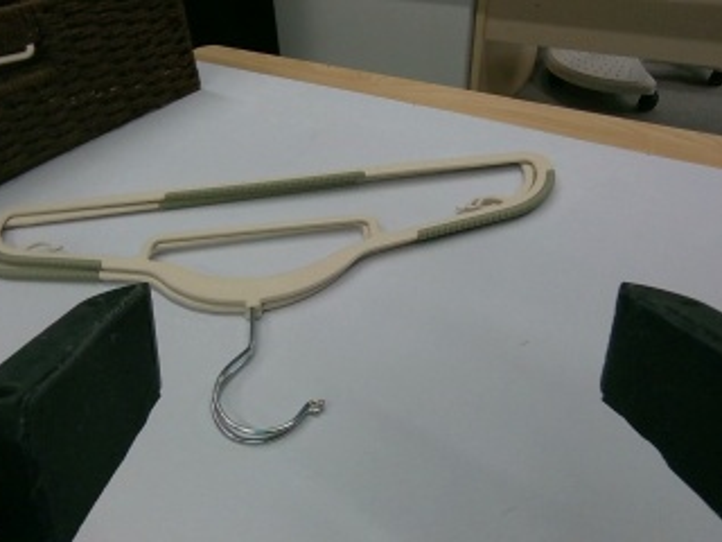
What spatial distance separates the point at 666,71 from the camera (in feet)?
6.22

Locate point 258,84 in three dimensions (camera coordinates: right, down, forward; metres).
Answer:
(-0.113, -0.203, 0.529)

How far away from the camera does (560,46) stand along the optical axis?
1.35 m

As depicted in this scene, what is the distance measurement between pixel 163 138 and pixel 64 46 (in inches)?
4.15

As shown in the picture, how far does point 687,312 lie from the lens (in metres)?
0.08

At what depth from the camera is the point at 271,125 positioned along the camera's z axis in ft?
1.48

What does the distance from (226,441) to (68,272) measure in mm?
169

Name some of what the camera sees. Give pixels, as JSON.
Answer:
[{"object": "flat hanger", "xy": [276, 242]}]

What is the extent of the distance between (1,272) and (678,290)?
1.350 ft

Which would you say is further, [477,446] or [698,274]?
[698,274]

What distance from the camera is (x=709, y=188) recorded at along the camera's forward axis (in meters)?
0.34

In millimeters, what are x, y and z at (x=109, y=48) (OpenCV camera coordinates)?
(-228, -201, 429)

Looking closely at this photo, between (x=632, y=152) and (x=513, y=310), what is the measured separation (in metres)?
0.20

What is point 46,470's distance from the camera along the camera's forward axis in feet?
0.19

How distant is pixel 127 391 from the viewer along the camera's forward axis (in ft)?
0.25

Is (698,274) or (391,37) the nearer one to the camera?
(698,274)

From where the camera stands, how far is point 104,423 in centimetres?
7.1
